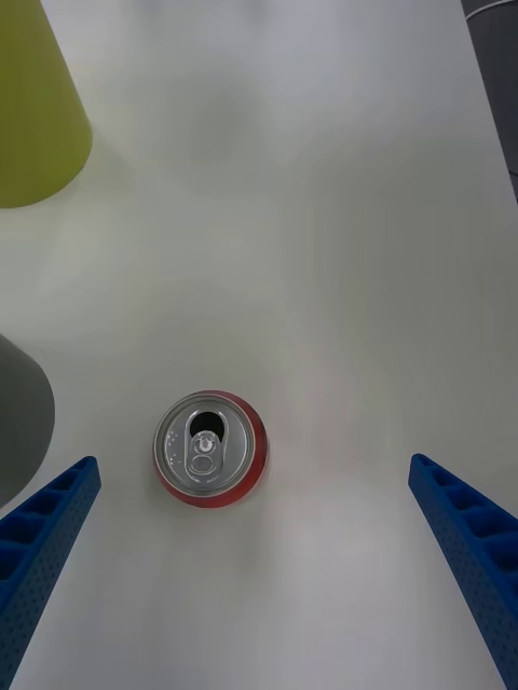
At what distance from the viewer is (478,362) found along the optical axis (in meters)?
0.36

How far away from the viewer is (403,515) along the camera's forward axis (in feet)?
1.06

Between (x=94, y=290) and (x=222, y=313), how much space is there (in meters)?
0.13

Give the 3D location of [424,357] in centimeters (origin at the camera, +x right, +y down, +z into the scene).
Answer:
(14.5, 0.9, 36.6)

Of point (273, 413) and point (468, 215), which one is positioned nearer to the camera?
point (273, 413)

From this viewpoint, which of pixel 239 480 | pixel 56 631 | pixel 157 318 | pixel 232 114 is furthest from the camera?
pixel 232 114

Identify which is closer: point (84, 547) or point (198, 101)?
point (84, 547)

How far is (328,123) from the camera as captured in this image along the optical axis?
459mm

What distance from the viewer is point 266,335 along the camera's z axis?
0.38 metres

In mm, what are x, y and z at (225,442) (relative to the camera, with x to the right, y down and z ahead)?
(-17, 51, 227)

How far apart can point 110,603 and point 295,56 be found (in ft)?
1.92

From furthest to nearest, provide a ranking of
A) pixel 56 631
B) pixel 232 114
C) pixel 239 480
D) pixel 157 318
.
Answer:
pixel 232 114
pixel 157 318
pixel 56 631
pixel 239 480

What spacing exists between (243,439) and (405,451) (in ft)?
0.57

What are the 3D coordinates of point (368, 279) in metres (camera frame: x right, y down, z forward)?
(0.103, -0.063, 0.393)

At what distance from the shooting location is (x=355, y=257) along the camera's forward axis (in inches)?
15.83

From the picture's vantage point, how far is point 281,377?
1.199 feet

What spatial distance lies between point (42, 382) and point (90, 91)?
1.174 ft

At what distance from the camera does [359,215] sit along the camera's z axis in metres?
0.42

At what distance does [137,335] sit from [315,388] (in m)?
0.17

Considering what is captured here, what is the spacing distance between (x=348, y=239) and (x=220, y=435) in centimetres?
25.5

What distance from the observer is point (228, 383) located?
14.41 inches

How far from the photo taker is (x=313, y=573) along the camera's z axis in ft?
1.03

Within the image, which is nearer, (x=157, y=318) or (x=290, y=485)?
(x=290, y=485)
